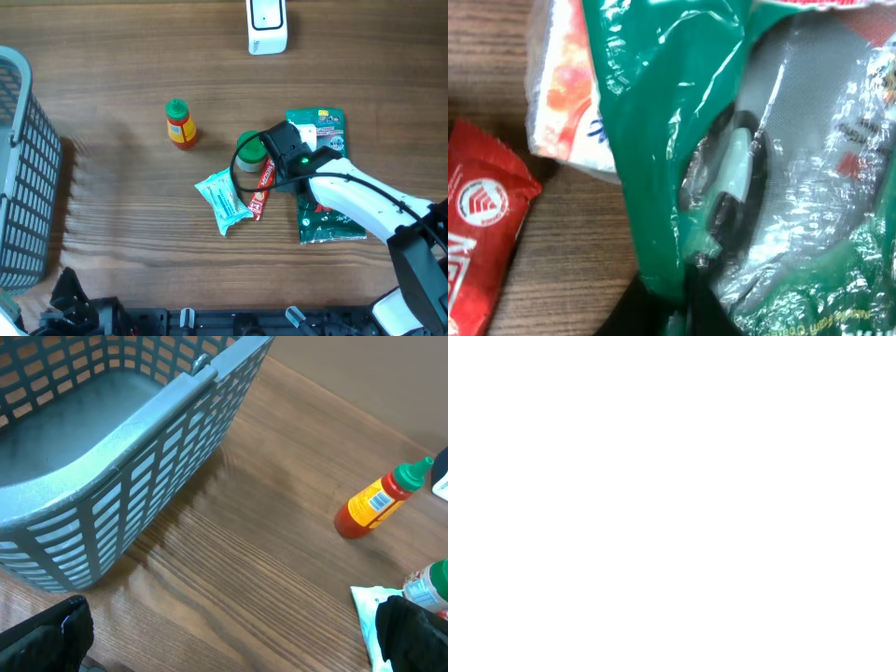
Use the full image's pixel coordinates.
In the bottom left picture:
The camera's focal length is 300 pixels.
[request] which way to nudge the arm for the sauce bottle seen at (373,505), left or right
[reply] right
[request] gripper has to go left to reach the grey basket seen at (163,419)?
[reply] Yes.
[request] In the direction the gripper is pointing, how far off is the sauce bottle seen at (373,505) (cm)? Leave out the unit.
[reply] 33.1
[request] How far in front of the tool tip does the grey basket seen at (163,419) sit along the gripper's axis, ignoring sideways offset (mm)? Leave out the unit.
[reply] 88
